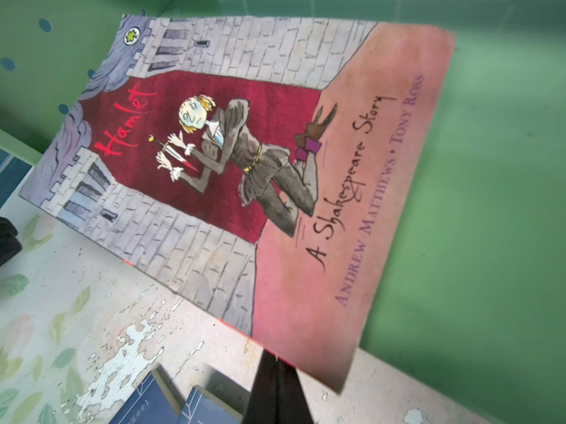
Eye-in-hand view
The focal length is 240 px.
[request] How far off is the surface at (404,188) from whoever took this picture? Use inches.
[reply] about 3.5 inches
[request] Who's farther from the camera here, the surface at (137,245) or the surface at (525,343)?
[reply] the surface at (137,245)
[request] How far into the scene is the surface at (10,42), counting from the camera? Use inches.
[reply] about 5.1 inches
